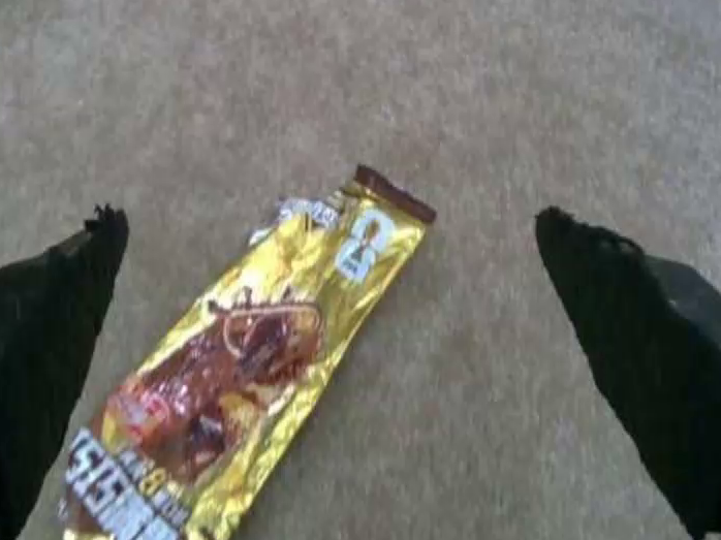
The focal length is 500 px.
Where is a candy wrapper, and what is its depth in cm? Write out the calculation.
Position in the image: (241, 373)
Edges: (165, 335), (302, 423)
Apparent size = sqrt((302 - 165)^2 + (423 - 335)^2) = 163 px
True size ≈ 7.2 cm
Depth = focal length * true size / apparent size = 500 * 7.2 / 163 = 22.1 cm
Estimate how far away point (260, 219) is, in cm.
27.3
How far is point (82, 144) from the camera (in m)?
0.28
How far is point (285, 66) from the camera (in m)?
0.31
